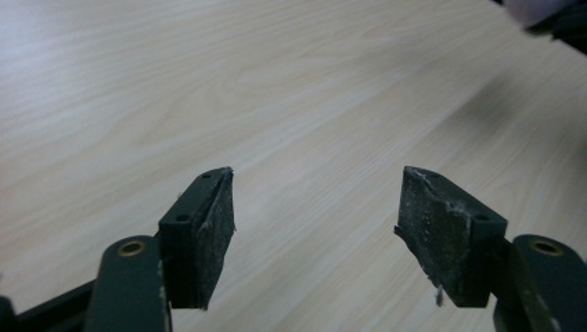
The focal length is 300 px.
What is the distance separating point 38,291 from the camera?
13.6 cm

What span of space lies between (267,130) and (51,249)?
0.14 m

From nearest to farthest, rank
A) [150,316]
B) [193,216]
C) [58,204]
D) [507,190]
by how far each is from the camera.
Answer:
[150,316] < [193,216] < [58,204] < [507,190]

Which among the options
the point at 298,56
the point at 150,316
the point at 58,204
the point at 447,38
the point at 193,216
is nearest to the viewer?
the point at 150,316

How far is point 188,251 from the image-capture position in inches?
2.69

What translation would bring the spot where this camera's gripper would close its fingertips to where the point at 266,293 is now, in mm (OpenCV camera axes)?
(-24, 60, 44)

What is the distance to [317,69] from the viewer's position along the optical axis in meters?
0.28

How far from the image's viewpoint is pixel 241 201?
18.5 centimetres

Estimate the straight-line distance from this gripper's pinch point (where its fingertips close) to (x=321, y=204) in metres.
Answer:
0.09

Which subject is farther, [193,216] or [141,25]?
[141,25]

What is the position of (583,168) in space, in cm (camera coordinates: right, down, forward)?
(27.3, 0.2, 28.1)

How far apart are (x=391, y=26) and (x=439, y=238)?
348 millimetres

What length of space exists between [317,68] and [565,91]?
0.32m

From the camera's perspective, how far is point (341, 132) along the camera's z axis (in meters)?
0.24

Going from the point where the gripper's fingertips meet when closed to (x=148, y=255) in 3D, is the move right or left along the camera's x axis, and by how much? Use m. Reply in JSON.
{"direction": "left", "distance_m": 0.041}

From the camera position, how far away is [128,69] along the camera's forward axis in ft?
0.75

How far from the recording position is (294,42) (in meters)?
0.30

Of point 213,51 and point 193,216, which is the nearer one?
point 193,216

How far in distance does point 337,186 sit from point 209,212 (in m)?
0.14

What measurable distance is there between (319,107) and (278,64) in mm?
59

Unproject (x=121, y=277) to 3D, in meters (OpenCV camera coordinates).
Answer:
(-0.034, 0.022, 0.058)

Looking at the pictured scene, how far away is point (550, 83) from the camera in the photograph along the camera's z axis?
367 millimetres

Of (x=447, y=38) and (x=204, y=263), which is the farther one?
(x=447, y=38)

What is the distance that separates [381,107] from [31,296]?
0.26 meters

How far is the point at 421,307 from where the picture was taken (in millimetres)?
171

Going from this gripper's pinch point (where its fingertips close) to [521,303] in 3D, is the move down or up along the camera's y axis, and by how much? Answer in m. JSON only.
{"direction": "down", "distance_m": 0.021}

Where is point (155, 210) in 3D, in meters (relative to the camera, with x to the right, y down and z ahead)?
(-0.078, 0.025, 0.170)
